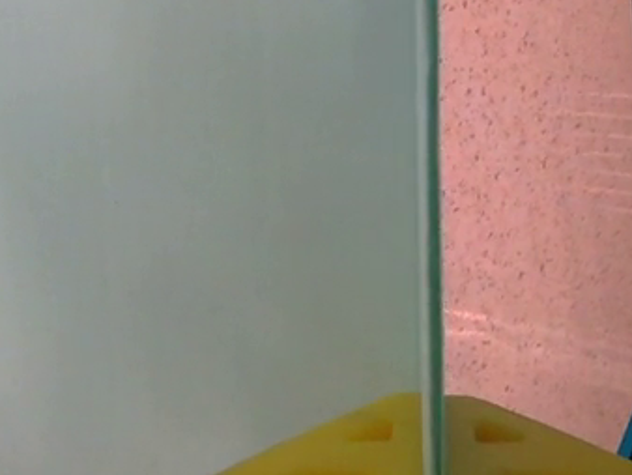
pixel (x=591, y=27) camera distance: 39.8 centimetres
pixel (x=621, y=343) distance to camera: 52.8 centimetres
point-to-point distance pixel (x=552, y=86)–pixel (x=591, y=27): 6.3 centimetres
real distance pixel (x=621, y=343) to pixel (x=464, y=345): 25.2 centimetres
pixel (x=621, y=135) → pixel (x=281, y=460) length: 45.0 centimetres
